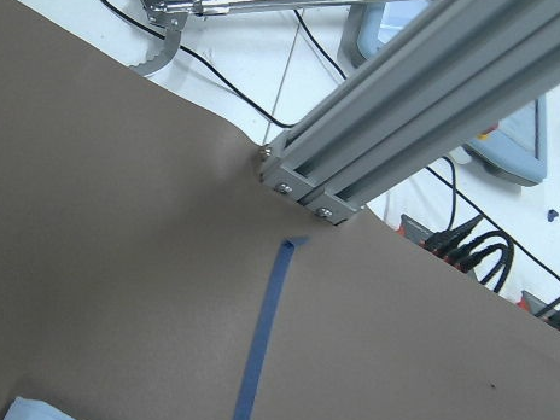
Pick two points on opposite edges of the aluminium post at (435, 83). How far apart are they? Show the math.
True span ≈ 6.5 cm
Opposite edges: (402, 31), (470, 138)
Span in pixels = √((470 − 402)² + (138 − 31)²) = 127 px
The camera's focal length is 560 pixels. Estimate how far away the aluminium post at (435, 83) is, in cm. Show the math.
Distance from the camera = focal length × true span / span in pixels = 560 × 6.5 / 127 = 28.7 cm
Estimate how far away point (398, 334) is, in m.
0.367
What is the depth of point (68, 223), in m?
0.289
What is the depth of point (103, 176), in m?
0.310
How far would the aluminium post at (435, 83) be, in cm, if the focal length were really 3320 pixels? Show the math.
Distance from the camera = focal length × true span / span in pixels = 3320 × 6.5 / 127 = 169.9 cm
